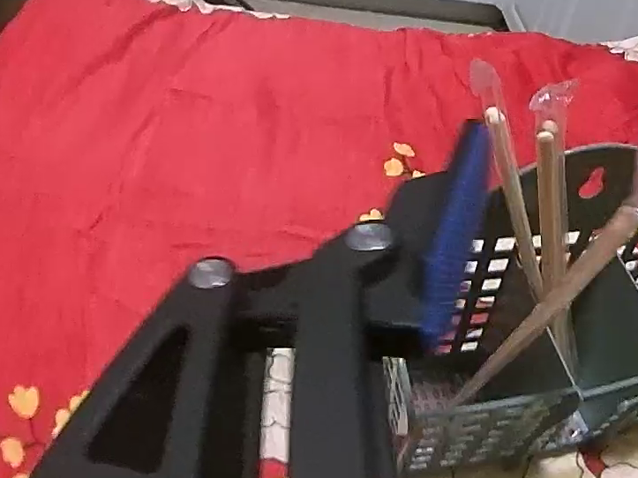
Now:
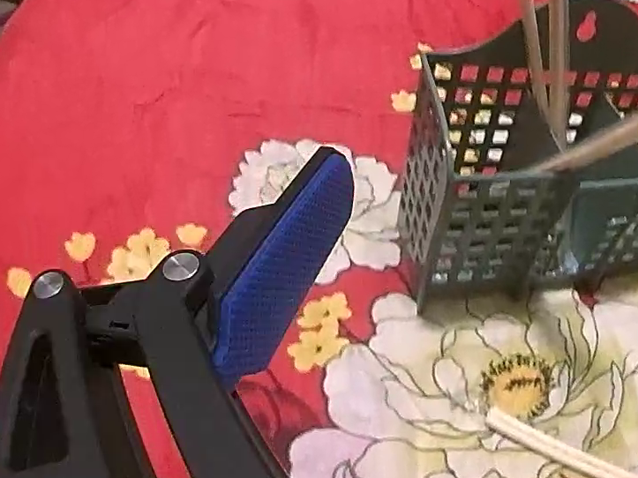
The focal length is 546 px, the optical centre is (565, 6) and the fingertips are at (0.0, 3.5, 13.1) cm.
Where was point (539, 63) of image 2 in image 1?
[527, 231]
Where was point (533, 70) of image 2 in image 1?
[520, 240]
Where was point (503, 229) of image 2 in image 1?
[488, 433]
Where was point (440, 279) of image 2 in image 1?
[419, 467]
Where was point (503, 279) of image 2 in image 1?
[494, 457]
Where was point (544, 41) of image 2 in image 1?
[532, 210]
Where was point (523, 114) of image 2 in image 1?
[511, 280]
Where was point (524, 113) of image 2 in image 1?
[512, 279]
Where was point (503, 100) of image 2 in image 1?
[486, 269]
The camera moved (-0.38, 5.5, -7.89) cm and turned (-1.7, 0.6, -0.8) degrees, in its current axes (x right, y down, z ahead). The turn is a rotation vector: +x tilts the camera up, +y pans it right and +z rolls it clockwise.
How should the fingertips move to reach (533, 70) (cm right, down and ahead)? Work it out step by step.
Match in image 1: (520, 240)
Lens distortion: too large to triangulate
Depth by eye ≈ 28.0 cm
Right of the camera = (x - centre x) · depth / focal length = (533 - 565) · 28.0 / 546 = -1.6 cm
Down from the camera = (y - centre y) · depth / focal length = (70 - 6) · 28.0 / 546 = 3.3 cm
From the fingertips = (right, down, depth) - fingertips = (-1.6, 3.3, 28.0) - (0.0, 3.5, 13.1) = (-1.6, -0.2, 14.9) cm
Would the fingertips close on that exact spot? no
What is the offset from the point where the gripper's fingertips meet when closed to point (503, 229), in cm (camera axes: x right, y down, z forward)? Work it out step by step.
Match in image 1: (488, 433)
Lens distortion: too large to triangulate
Depth by eye ≈ 24.7 cm
Right of the camera ≈ -3.0 cm
Down from the camera ≈ 10.8 cm
From the fingertips = (right, down, depth) - fingertips = (-3.0, 10.8, 24.7) - (0.0, 3.5, 13.1) = (-3.0, 7.3, 11.6) cm
Would the fingertips close on that exact spot? no
